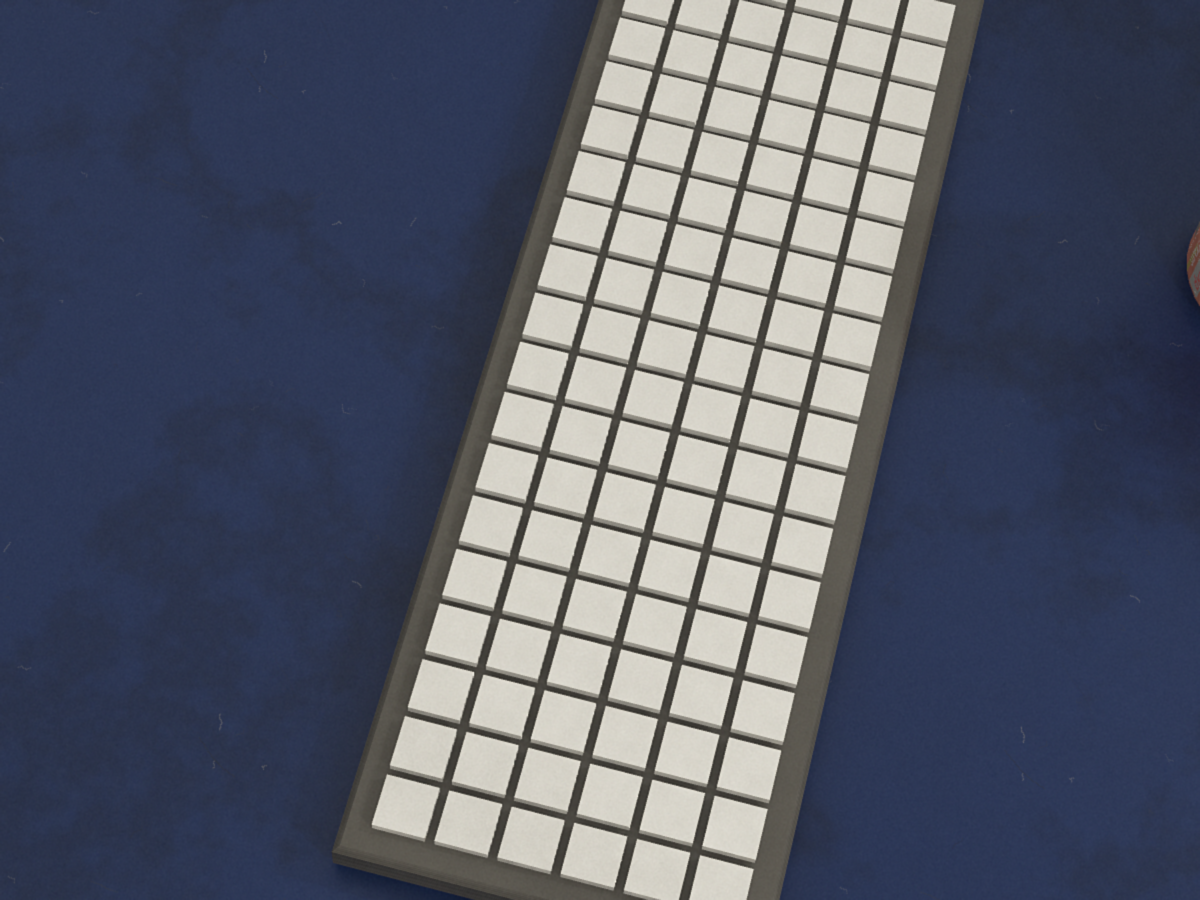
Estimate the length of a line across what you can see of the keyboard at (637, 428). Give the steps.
Actual size ≈ 12.9 cm
Endpoints: (476, 392), (873, 483)
Apparent size = √((873 - 476)² + (483 - 392)²) = 407 px
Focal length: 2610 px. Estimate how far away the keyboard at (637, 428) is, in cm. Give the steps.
Distance from the camera = focal length × actual size / apparent size = 2610 × 12.9 / 407 = 82.7 cm
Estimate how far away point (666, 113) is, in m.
0.882
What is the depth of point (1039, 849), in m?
0.788
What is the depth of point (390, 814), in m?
0.764
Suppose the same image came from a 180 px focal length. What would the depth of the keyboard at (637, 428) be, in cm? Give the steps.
Distance from the camera = focal length × actual size / apparent size = 180 × 12.9 / 407 = 5.7 cm
